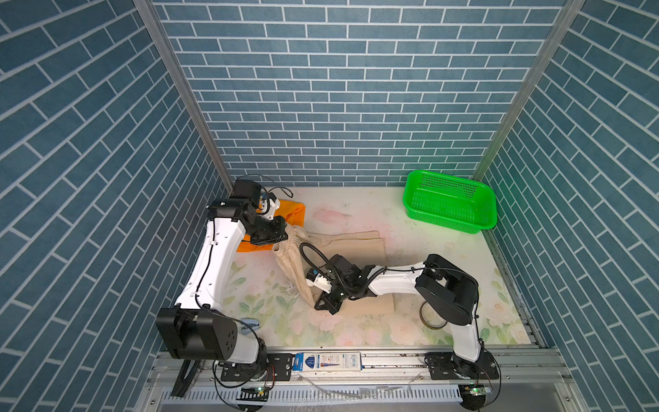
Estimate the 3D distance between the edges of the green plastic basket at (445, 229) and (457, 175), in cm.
28.2
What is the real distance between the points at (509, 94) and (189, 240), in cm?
130.6
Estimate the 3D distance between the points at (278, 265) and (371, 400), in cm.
45.6
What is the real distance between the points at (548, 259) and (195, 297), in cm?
98.8
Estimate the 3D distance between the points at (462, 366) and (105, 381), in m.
0.874
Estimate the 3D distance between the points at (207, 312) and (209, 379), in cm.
49.9
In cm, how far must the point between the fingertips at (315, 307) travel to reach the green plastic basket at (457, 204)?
79.2
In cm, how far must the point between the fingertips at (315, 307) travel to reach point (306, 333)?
8.3
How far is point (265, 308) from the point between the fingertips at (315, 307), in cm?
17.6
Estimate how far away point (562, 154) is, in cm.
76.5
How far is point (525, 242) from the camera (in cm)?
91.3
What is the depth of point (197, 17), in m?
0.759
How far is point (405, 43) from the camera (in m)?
0.802
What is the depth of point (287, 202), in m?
1.168
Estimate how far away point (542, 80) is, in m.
0.859
